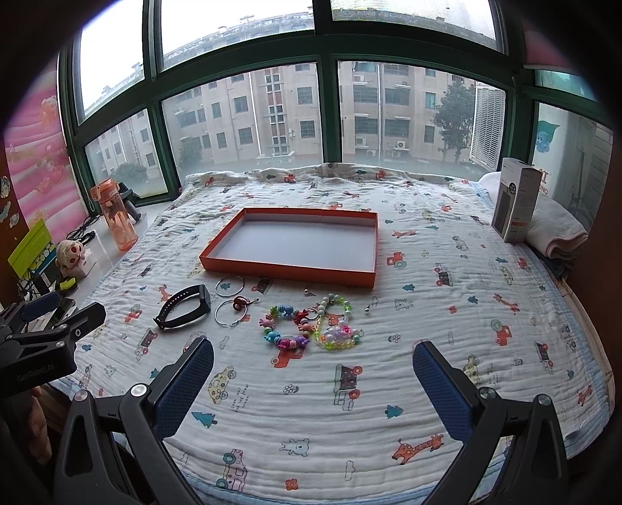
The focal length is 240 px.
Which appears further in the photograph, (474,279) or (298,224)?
(298,224)

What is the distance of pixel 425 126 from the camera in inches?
22.84

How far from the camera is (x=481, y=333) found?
0.26 m

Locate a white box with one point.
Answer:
(516,202)

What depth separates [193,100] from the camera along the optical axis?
0.59 meters

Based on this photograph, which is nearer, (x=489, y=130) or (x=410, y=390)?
(x=410, y=390)

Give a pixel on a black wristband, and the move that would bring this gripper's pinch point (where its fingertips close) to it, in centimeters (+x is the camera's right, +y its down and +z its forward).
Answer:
(182, 307), offset (-20.9, 2.5, 21.3)

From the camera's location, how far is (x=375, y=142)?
644mm

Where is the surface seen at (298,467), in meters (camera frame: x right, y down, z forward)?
(-0.012, 0.183, 0.163)

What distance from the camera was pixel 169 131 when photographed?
2.168 ft

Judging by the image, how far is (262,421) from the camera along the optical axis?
0.671 ft

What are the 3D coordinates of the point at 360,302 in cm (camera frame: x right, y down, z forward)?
(6.7, 4.7, 32.7)

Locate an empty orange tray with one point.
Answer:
(287,272)

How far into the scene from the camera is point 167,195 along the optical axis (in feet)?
2.64

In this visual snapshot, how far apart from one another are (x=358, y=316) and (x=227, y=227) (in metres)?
0.33

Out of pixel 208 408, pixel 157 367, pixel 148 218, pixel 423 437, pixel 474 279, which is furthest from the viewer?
pixel 148 218

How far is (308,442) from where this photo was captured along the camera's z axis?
18.5cm

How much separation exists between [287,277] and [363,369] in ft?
0.61

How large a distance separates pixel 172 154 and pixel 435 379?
985mm

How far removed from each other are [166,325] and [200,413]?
149 millimetres
